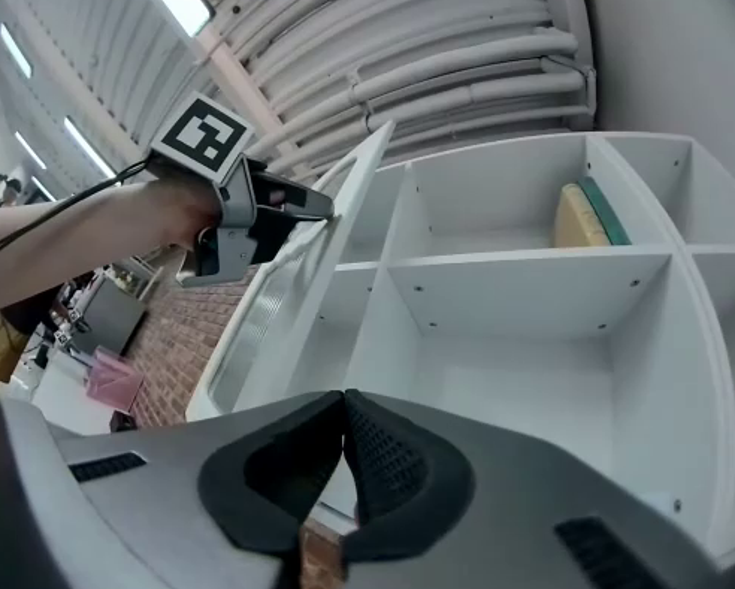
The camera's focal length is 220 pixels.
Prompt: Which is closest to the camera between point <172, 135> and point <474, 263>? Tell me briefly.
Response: Point <172, 135> is closer.

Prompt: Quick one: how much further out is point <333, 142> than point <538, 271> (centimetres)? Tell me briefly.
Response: About 83.9 cm further away.

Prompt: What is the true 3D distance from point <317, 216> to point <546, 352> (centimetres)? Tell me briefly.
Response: roughly 48.0 cm

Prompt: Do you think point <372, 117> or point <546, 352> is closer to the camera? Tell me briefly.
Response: Point <546, 352> is closer.

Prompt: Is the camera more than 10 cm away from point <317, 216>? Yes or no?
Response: Yes.

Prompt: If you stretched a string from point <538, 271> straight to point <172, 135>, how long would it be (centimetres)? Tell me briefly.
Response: My estimate is 40.9 cm.

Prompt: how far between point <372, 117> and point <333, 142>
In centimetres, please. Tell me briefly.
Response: About 26.8 cm.

